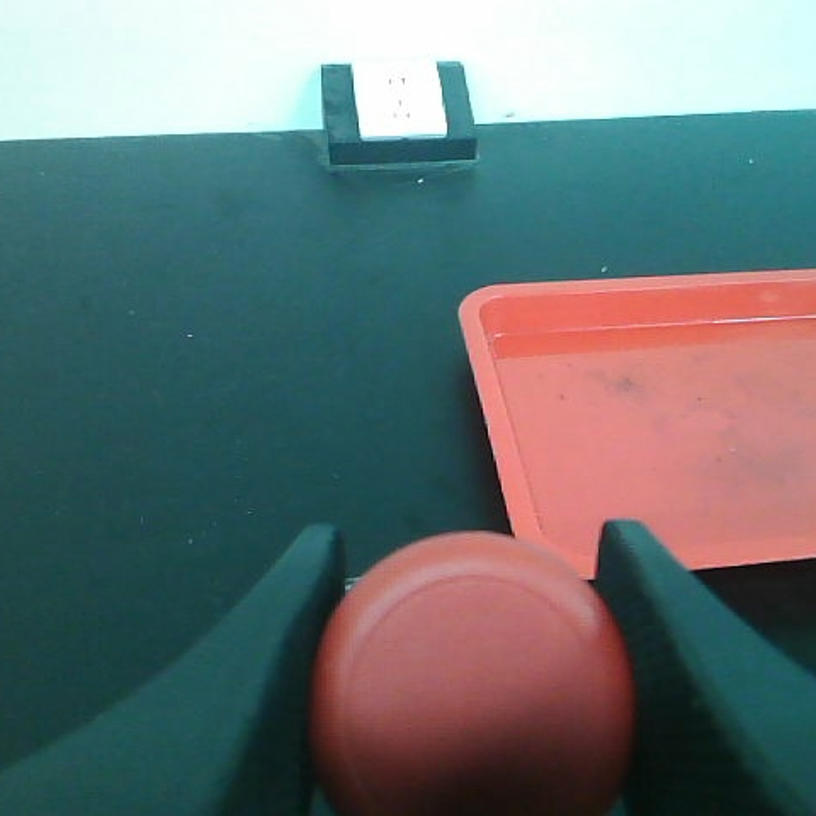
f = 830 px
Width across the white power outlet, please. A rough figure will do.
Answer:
3 in
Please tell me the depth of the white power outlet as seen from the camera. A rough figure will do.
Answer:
33 in
